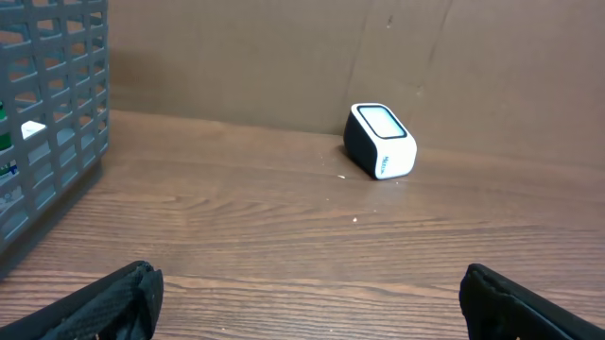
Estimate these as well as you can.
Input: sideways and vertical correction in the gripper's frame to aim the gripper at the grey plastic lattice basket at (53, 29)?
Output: left 19.8 centimetres; up 6.7 centimetres
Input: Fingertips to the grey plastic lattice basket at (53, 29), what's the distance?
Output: approximately 28.6 centimetres
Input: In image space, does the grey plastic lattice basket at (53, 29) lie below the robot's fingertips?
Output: no
